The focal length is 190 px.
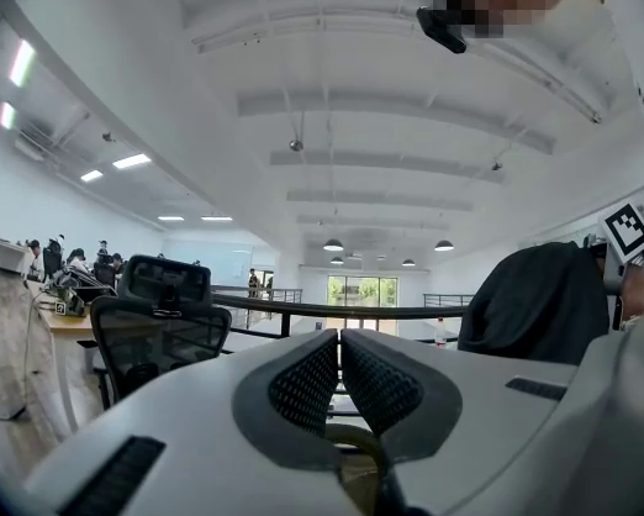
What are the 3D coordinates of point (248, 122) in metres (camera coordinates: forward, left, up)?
(2.476, 1.230, 2.153)

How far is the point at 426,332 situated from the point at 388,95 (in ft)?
23.274

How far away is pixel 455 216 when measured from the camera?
15.676 ft

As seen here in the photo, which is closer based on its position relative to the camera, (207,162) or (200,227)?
(207,162)

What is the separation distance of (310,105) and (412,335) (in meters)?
7.293

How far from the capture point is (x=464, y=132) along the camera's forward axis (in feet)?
7.088

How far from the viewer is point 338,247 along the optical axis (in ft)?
14.799

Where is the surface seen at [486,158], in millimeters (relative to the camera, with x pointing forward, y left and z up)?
(2580, -3258, 1914)

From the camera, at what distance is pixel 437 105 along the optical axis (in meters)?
1.806

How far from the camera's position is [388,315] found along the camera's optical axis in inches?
46.33

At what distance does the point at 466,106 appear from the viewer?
1663 mm

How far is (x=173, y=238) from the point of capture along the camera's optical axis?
17.677ft

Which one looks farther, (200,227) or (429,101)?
(200,227)

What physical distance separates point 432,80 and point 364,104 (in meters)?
0.940

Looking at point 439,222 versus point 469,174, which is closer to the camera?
point 469,174

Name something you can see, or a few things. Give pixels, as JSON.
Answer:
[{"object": "garment", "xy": [538, 301]}]

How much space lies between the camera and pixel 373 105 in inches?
76.33

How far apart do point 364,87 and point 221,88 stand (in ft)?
6.162
